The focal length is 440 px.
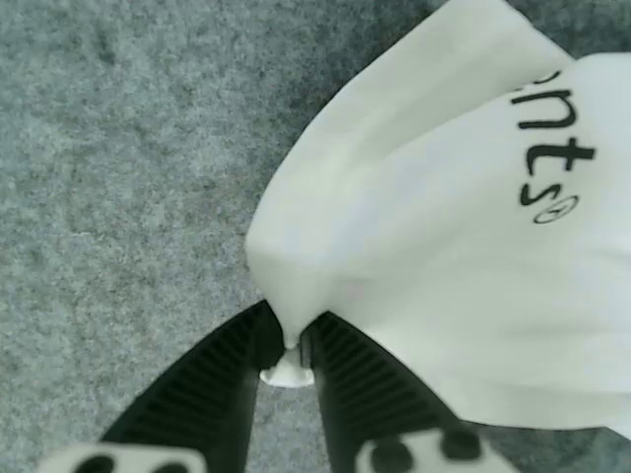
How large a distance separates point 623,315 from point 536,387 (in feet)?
0.115

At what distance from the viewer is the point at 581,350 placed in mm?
142

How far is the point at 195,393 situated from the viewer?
0.093m

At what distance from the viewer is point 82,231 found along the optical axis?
5.75 inches

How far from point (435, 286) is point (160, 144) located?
0.096 metres

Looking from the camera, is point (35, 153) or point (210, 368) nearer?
point (210, 368)

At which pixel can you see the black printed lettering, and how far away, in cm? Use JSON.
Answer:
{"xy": [551, 153], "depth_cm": 12.4}

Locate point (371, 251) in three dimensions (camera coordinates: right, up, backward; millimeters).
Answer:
(17, -4, -132)

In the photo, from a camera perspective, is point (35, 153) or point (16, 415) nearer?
point (35, 153)

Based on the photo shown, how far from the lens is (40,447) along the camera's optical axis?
17.2 cm

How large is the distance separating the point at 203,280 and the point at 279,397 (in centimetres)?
5.3

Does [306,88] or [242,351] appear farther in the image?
[306,88]

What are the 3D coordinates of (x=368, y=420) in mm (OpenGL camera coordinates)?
(11, -36, -88)

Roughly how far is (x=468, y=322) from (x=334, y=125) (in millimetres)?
75

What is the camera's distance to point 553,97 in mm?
123

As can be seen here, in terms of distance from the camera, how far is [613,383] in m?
0.144

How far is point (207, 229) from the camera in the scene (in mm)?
147

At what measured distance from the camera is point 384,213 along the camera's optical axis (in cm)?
12.8
